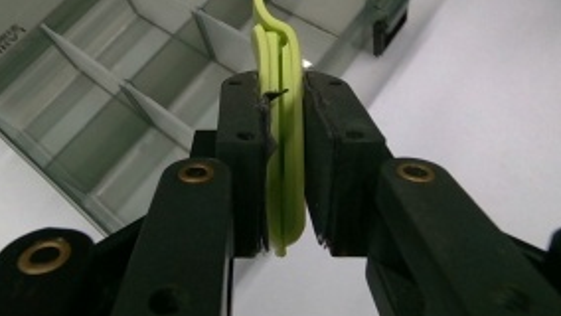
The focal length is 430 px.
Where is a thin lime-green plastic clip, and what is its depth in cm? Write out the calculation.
Position in the image: (275, 34)
Opposite edges: (274, 17), (292, 241)
Apparent size = sqrt((292 - 274)^2 + (241 - 17)^2) = 225 px
True size: about 5.1 cm
Depth = focal length * true size / apparent size = 430 * 5.1 / 225 = 9.7 cm
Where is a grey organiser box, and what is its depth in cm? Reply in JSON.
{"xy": [81, 26], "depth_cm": 23.6}
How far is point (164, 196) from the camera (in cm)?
6.8
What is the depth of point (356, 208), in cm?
8.1
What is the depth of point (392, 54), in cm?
22.5
